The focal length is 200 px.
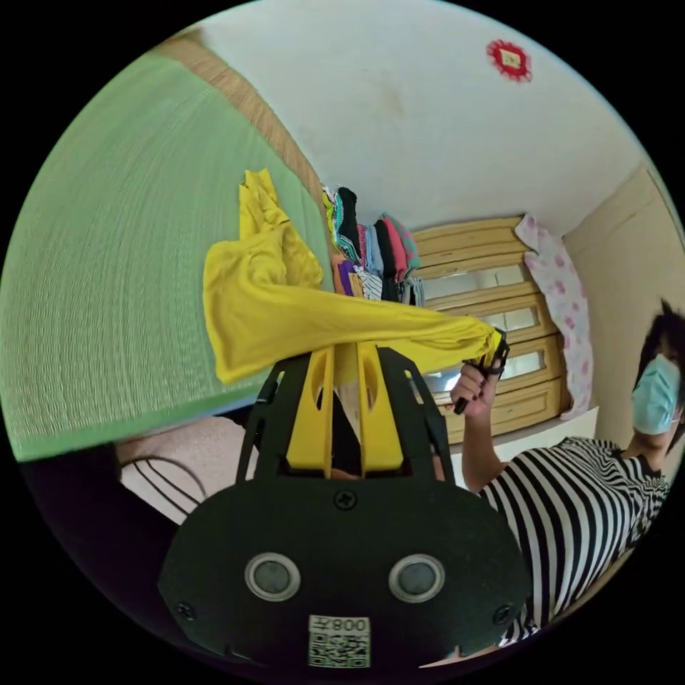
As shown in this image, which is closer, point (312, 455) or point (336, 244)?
point (312, 455)

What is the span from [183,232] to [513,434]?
197.2cm

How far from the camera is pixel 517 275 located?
108.8 centimetres

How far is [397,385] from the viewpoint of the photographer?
0.089 meters

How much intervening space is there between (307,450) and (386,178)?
1.150 metres

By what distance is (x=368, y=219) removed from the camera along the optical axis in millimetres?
1084

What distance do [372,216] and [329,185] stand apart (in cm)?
37.4

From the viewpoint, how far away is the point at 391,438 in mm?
69

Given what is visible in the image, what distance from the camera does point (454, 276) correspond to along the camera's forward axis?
3.965 feet

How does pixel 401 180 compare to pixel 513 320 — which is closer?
pixel 401 180

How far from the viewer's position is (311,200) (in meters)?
0.589

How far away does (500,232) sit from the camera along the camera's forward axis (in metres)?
1.087

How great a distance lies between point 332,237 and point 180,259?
683 millimetres

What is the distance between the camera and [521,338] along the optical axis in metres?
1.095

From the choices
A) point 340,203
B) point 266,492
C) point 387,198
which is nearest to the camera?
point 266,492

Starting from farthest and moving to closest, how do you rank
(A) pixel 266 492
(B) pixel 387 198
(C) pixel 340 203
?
(B) pixel 387 198, (C) pixel 340 203, (A) pixel 266 492

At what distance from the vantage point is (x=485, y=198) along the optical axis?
2.979 ft

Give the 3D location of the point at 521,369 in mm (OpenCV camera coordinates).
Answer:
(1300, 154, 1130)

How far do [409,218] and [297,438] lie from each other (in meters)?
1.445

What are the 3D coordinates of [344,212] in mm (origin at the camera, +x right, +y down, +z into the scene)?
(5, -559, 726)

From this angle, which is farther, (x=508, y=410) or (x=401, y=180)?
(x=508, y=410)

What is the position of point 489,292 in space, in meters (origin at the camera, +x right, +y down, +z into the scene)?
(1.001, -0.379, 1.138)

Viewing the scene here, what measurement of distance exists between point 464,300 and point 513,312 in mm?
395
